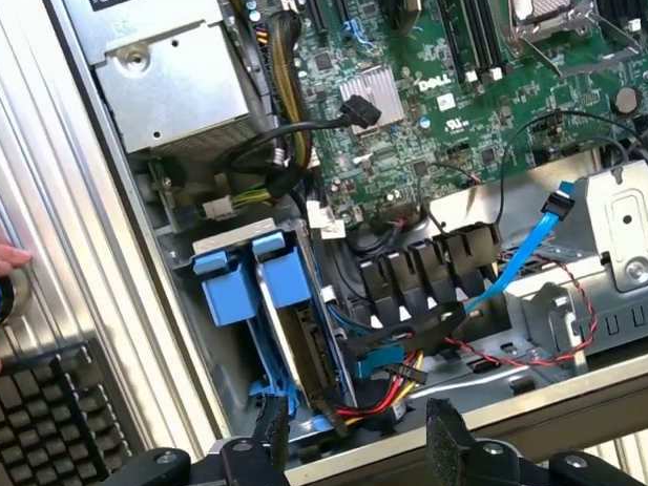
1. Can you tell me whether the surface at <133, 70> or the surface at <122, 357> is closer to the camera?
surface at <133, 70>
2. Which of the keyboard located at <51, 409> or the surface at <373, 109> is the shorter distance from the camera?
surface at <373, 109>
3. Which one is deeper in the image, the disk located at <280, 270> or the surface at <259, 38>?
surface at <259, 38>
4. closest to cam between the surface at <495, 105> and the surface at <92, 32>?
surface at <92, 32>
